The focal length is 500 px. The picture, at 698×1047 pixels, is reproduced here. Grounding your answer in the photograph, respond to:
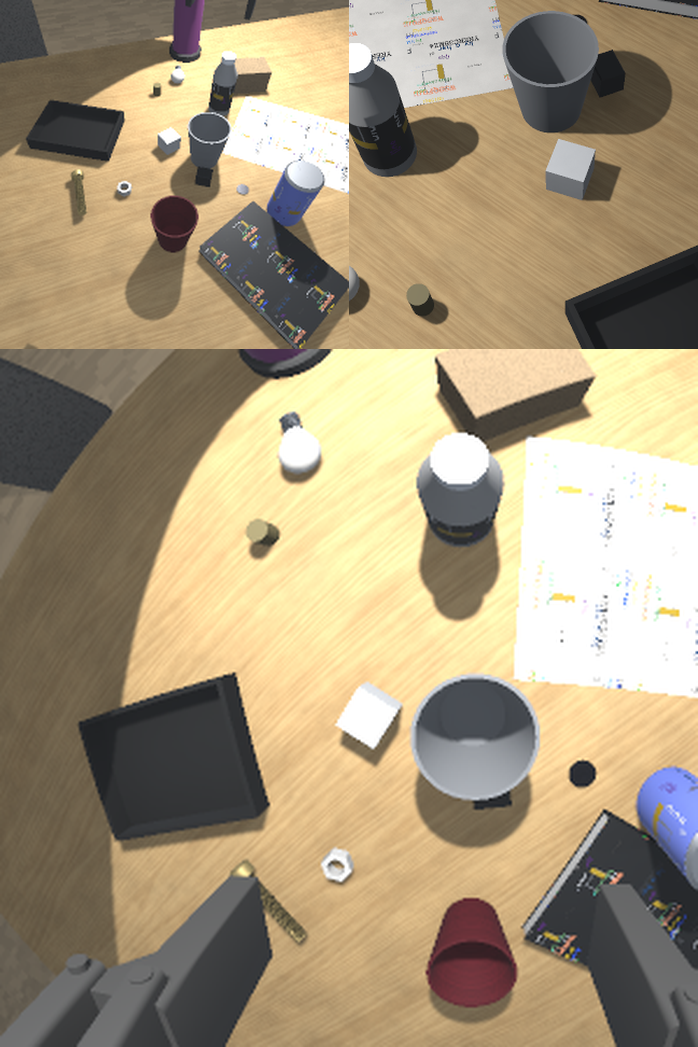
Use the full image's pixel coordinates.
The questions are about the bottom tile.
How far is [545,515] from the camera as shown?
36.8 centimetres

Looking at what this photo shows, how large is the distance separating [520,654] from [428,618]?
0.080 m

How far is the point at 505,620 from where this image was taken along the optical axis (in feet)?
1.272

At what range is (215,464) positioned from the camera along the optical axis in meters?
0.423

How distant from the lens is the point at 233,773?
45.8cm

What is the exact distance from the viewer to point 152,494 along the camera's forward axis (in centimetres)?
44.0

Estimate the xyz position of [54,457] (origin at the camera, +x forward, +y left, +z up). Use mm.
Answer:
(1405, 1035, 855)

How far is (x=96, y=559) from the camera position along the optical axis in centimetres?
46.3

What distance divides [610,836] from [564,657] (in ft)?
0.527

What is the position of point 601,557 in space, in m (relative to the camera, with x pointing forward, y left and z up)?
(0.362, -0.196, 0.124)

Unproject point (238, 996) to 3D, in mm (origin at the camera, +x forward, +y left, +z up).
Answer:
(91, 27, -61)

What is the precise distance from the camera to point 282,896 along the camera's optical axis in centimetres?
47.2

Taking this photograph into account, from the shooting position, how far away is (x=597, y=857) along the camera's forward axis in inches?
14.82

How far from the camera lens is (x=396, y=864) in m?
0.439

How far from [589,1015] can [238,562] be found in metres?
0.589

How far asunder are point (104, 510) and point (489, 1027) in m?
0.688
